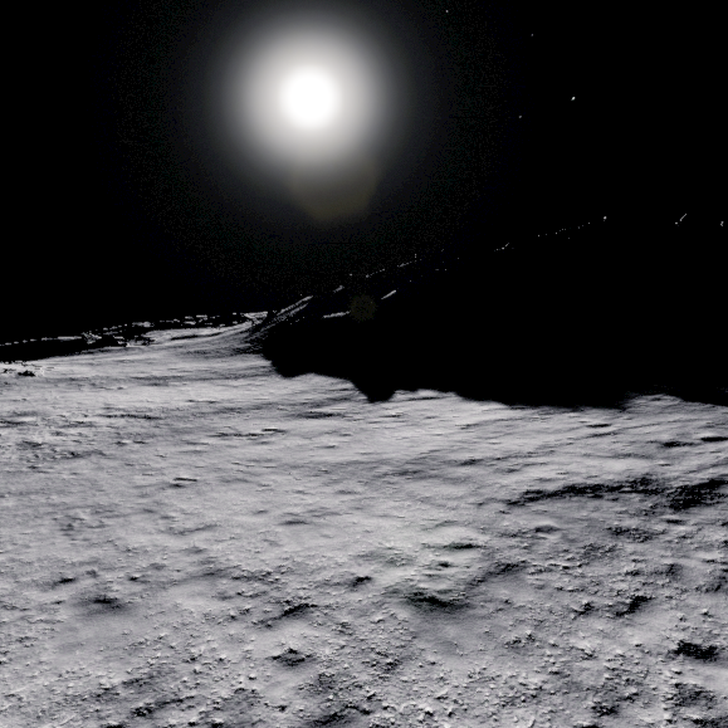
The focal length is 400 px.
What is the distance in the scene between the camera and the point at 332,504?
1107cm

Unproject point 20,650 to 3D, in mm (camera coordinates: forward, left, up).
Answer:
(6453, 5360, -4504)

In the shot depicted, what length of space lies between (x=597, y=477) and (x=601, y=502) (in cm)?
146

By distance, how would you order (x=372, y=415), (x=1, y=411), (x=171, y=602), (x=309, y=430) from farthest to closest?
1. (x=1, y=411)
2. (x=372, y=415)
3. (x=309, y=430)
4. (x=171, y=602)

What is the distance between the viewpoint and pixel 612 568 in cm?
755

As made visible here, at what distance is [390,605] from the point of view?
704 cm

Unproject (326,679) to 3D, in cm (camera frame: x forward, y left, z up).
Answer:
(566, 52, -445)

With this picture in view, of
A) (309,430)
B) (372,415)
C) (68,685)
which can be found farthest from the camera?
(372,415)

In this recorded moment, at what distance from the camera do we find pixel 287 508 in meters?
11.0

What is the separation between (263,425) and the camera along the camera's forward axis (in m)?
19.9

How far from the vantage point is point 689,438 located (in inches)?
499

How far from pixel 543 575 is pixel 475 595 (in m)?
1.49

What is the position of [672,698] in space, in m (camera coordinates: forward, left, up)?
(5.00, -3.92, -4.27)

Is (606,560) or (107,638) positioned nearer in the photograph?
(107,638)

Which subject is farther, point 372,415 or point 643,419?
point 372,415

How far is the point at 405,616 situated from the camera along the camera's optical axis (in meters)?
6.75

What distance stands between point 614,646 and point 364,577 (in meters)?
4.21

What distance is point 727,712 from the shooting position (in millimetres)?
4762

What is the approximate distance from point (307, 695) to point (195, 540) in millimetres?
5227

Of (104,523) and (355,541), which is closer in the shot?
(355,541)

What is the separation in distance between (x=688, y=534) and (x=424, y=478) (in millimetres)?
6423

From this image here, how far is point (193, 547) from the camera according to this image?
9233 millimetres

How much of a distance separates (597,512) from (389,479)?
5.69 meters
